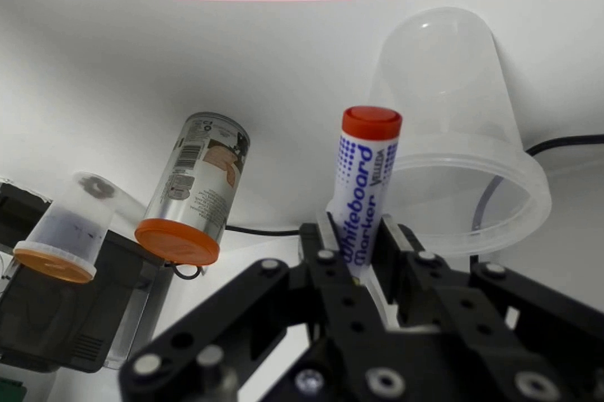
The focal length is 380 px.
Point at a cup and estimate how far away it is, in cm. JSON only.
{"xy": [444, 78], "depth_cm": 28.4}
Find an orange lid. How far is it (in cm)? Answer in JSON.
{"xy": [178, 242], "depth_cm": 33.3}
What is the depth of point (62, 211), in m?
0.525
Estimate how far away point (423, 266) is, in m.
0.126
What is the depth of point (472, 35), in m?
0.252
